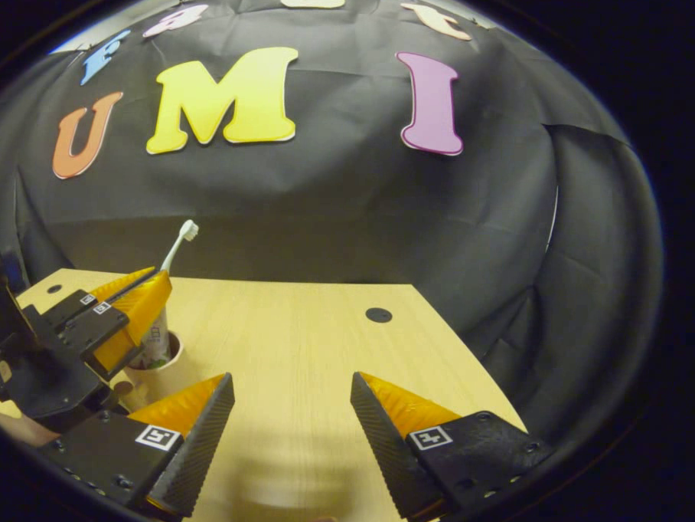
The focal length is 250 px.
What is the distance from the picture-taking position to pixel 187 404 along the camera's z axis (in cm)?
8.2

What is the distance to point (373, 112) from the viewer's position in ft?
1.367

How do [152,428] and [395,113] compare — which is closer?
[152,428]

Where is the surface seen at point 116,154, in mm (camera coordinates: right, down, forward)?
(-535, -318, 342)

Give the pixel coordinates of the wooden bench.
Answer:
(294, 349)

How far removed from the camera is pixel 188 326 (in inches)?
13.57

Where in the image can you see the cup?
(158, 365)

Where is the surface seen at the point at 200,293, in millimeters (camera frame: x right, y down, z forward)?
(-311, 79, 453)

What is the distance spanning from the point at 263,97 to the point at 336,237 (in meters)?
0.382

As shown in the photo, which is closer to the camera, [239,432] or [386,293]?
[239,432]

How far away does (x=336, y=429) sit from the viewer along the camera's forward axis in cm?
21.5

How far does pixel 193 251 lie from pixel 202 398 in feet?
1.619

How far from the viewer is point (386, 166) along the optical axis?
470mm

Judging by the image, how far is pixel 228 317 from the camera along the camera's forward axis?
1.296 feet

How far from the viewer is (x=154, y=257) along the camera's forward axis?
0.465m

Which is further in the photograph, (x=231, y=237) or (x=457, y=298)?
(x=457, y=298)

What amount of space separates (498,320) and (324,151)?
2.481 feet

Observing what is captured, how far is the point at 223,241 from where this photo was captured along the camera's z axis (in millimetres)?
491

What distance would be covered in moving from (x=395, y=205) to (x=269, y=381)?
17.47 inches
